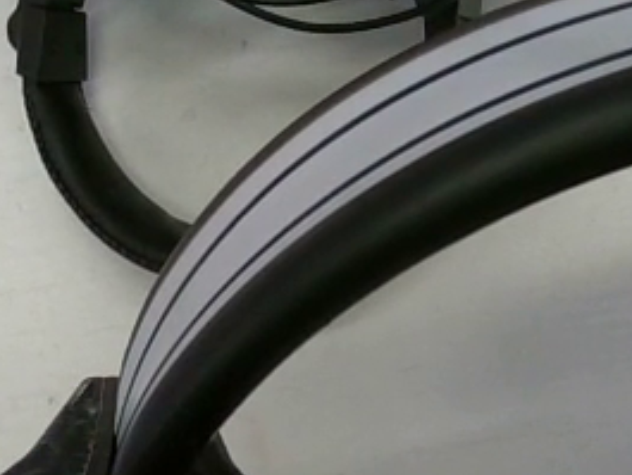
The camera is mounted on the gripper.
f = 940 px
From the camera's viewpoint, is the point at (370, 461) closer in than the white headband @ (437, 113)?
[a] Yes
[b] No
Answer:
b
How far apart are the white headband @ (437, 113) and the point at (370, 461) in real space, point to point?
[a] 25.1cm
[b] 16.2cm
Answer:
a
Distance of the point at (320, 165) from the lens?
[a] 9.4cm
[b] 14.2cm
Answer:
a
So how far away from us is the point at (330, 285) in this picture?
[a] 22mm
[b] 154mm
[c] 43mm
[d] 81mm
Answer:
d
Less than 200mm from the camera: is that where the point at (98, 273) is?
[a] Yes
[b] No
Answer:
b
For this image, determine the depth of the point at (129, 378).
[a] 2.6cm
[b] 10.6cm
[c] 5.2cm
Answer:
b
